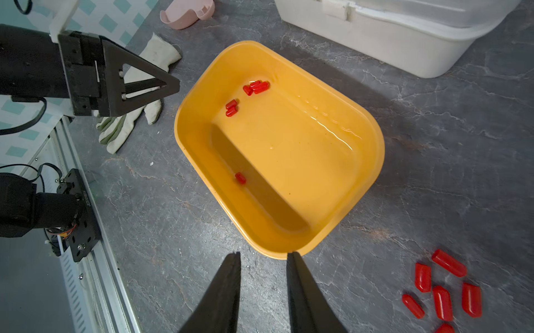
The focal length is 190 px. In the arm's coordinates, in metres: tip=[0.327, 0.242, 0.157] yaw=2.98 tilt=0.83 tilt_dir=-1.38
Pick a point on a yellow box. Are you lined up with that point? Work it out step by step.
Yellow box: at (301, 140)
Spot straight below the gripper: (305, 242)
Error right in the picture ≈ 0.002 m
Error up in the picture ≈ 0.121 m
Picture right, in the arm's axes = (cos(yaw), sin(yaw)) = (cos(2.98), sin(2.98)) = (-0.987, 0.161)
Picture up, in the arm's axes = (-sin(yaw), cos(yaw)) = (-0.161, -0.987)
Move = error right × picture right + error up × picture up = 0.002 × (-0.987, 0.161) + 0.121 × (-0.161, -0.987) = (-0.021, -0.119) m
Goal = tip + move = (0.327, 0.242) + (-0.021, -0.119) = (0.306, 0.123) m
Distance to move = √((-0.021)² + (-0.119)²) = 0.121 m
Lined up (within 0.02 m)? 0.121 ≥ 0.02, so no
